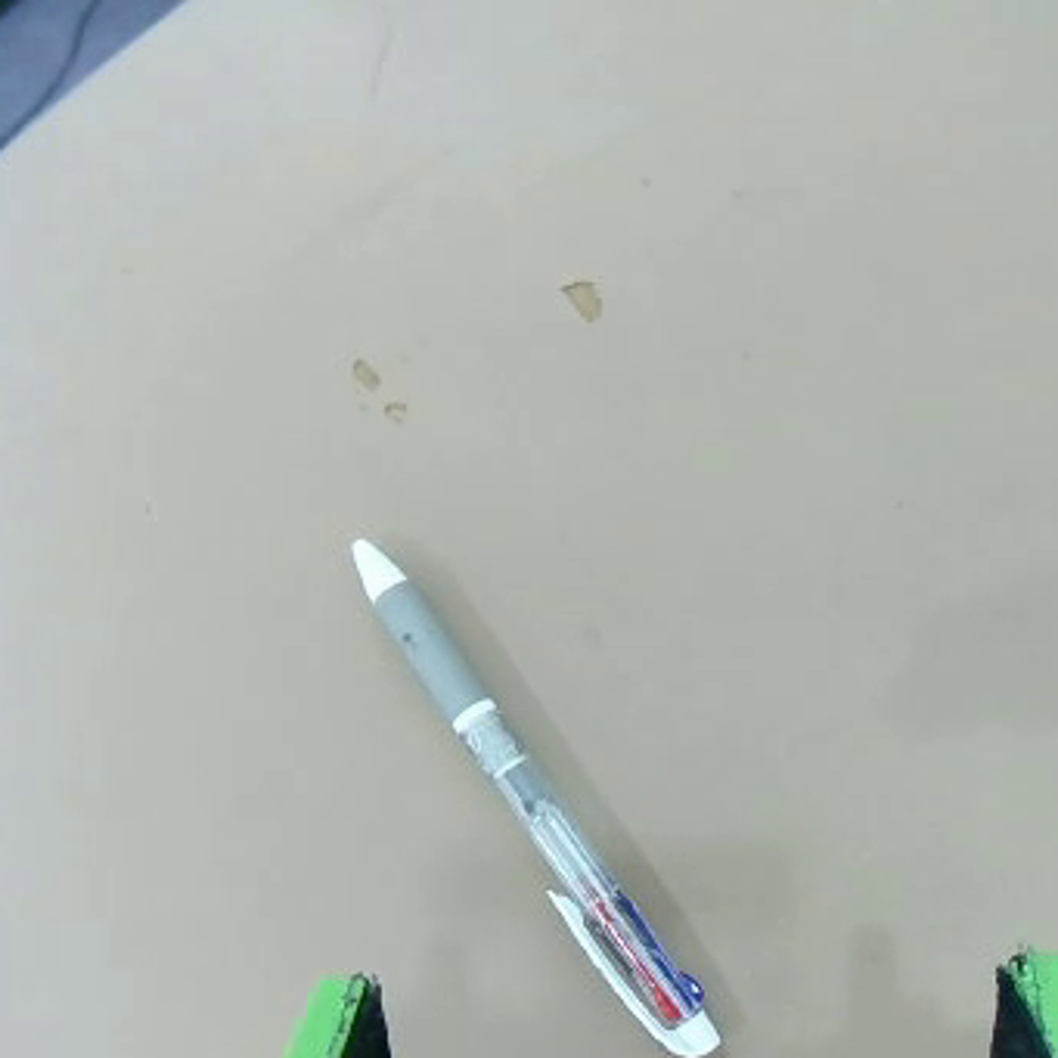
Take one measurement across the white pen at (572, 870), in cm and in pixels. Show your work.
True span ≈ 14.2 cm
Edges: (350, 556), (705, 1057)
Span in pixels = √((705 − 350)² + (1057 − 556)²) = 614 px
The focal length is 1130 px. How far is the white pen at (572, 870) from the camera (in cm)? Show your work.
Depth = focal length × true span ÷ span in pixels = 1130 × 14.2 ÷ 614 = 26.1 cm
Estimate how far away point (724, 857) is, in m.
0.244
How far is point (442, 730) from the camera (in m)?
0.256
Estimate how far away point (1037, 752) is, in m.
0.237
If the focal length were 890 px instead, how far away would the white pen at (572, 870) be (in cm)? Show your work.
Depth = focal length × true span ÷ span in pixels = 890 × 14.2 ÷ 614 = 20.6 cm
